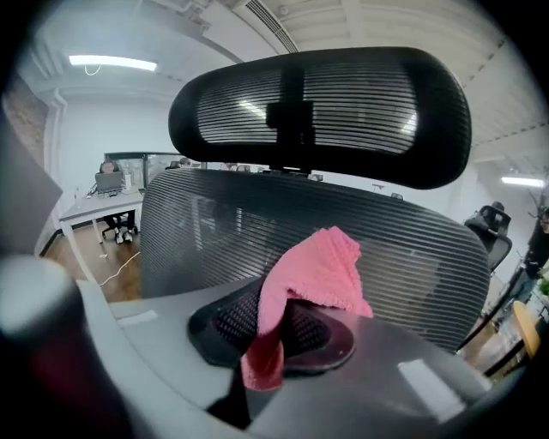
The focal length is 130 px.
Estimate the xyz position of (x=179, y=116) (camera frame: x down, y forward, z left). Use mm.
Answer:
(-139, 127, 131)

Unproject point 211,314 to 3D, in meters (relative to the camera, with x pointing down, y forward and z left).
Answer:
(0.048, 0.051, 0.031)

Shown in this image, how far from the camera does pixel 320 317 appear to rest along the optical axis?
61 mm

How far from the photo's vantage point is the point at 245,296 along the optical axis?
7.6 cm

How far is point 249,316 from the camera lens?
81 mm

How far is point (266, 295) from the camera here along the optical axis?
8.7cm

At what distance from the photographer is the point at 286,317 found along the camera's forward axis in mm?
86

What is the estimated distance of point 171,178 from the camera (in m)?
0.18

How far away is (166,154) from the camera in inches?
93.04

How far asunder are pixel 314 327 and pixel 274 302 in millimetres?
34

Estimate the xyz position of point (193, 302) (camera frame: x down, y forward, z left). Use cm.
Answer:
(4.7, 5.6, 4.4)

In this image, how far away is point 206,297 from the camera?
0.06 meters

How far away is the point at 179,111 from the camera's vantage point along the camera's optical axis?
0.12 metres

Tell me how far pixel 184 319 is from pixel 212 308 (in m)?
0.02
